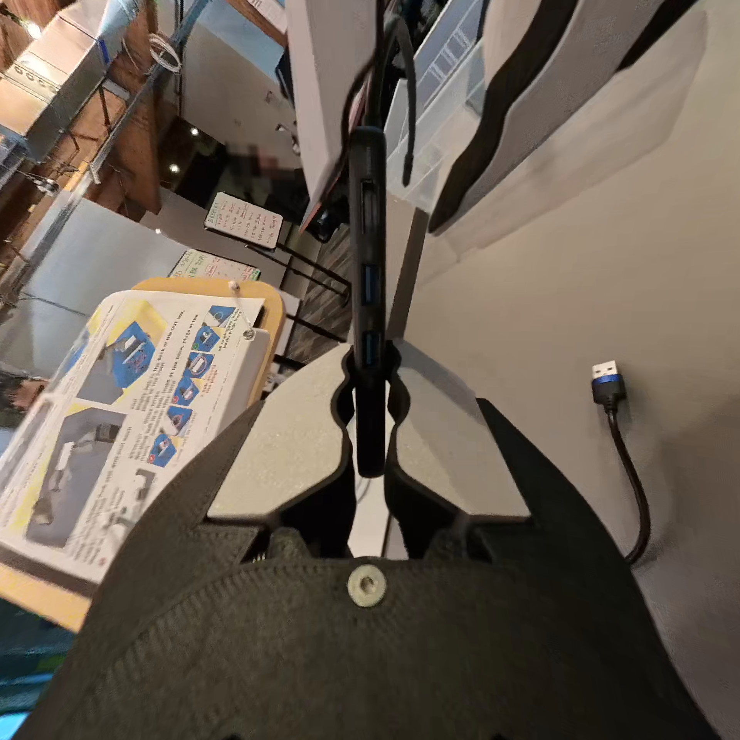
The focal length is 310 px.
At what distance from the camera does the surface at (x=2, y=622) appear?
1: 329 centimetres
2: 172 centimetres
1
At what distance from the camera does the surface at (x=675, y=150) appear?
1: 40 centimetres
2: 20 centimetres
2
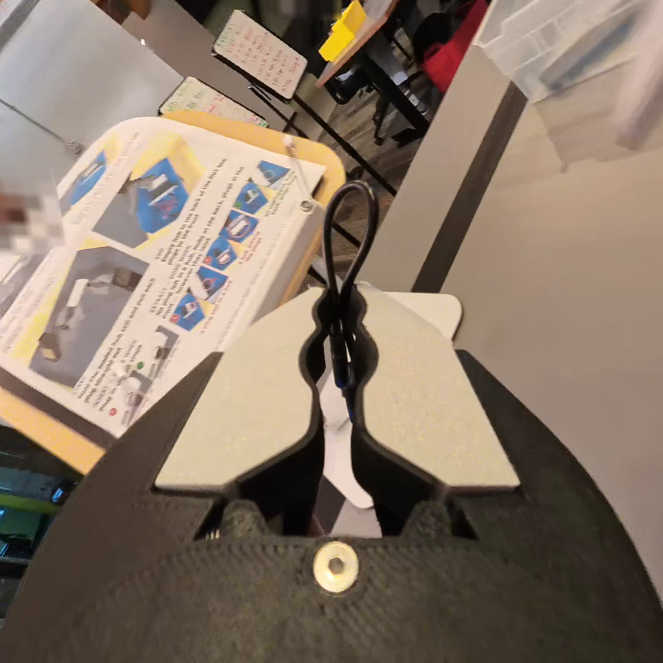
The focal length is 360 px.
At what distance from the camera does the yellow-edged board located at (x=143, y=260) appear?
1: 70 centimetres
2: 15 centimetres
3: 32 centimetres
3
At what distance from the camera does the white plate located at (x=434, y=307) appear?
1: 19 centimetres
2: 38 centimetres
2
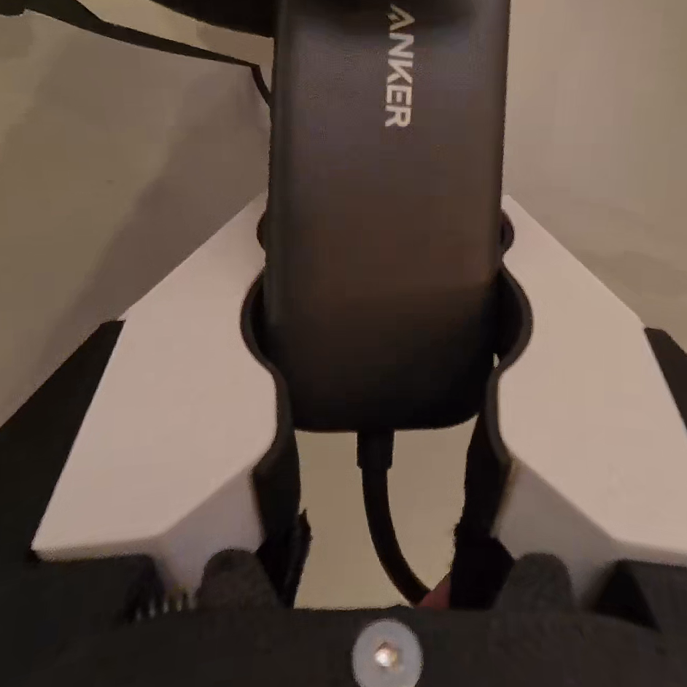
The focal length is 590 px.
At what distance from the camera does the dark grey USB hub located at (x=366, y=161) appear?
1: 1 centimetre
2: 4 centimetres
3: 9 centimetres
4: 2 centimetres
3
At what distance from the camera does the surface at (x=499, y=6) appear?
1: 19 centimetres
2: 4 centimetres
3: 9 centimetres
4: 2 centimetres
3
